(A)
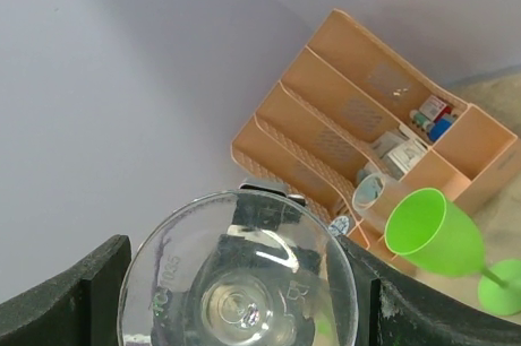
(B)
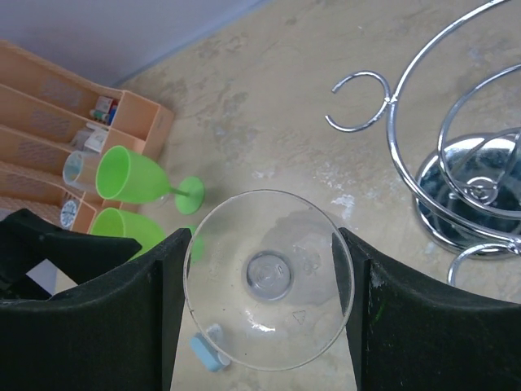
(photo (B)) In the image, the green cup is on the left.
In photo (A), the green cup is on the right.
